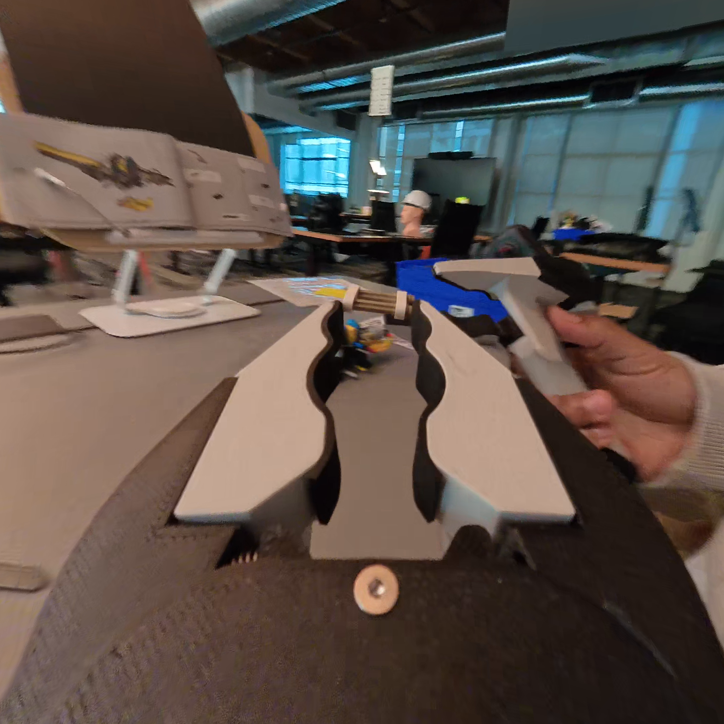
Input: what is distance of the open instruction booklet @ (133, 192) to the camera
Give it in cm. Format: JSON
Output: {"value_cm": 46.4}
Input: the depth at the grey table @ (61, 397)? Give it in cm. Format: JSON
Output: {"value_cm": 36.9}
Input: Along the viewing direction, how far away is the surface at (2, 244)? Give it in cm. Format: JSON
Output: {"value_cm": 143.8}
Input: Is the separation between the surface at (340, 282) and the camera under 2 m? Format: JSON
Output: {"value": true}
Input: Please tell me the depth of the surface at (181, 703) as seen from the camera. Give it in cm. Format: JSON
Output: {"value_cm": 4.5}
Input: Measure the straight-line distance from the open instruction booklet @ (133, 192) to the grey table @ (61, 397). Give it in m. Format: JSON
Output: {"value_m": 0.262}
